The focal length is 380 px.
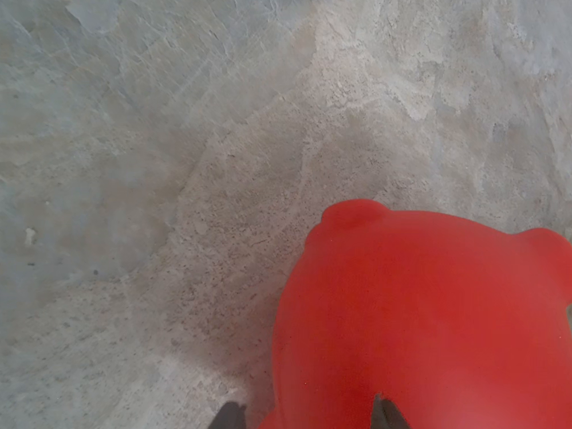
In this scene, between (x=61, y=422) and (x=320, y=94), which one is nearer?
(x=61, y=422)

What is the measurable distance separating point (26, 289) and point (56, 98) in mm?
58

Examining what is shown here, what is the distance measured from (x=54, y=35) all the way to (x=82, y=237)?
2.55 inches

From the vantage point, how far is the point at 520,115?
0.296 metres

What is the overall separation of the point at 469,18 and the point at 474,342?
0.247 meters

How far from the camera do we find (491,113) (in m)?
0.274

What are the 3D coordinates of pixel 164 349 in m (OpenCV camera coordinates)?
(-0.043, 0.045, 0.144)

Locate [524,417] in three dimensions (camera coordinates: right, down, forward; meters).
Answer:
(0.067, 0.053, 0.106)

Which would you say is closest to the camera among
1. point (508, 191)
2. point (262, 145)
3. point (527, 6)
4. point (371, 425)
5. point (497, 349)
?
point (371, 425)

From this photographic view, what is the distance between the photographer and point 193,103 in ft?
0.512

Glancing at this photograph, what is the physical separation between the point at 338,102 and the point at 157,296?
0.401 feet

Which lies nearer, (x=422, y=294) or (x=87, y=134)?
(x=422, y=294)

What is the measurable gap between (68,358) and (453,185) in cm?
21.9

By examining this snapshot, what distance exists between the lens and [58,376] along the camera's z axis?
0.128m

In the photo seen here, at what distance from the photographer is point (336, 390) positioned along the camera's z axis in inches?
4.13

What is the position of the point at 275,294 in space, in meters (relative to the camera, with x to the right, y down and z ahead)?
(-0.004, 0.032, 0.170)

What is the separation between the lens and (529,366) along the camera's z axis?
0.366 ft

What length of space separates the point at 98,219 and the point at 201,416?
7.8 cm

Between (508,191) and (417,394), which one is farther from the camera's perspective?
(508,191)

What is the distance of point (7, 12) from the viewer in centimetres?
12.7

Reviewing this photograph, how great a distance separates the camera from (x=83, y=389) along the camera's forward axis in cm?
13.1

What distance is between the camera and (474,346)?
0.108 meters

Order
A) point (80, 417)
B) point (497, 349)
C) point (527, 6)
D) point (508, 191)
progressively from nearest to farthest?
point (497, 349)
point (80, 417)
point (508, 191)
point (527, 6)
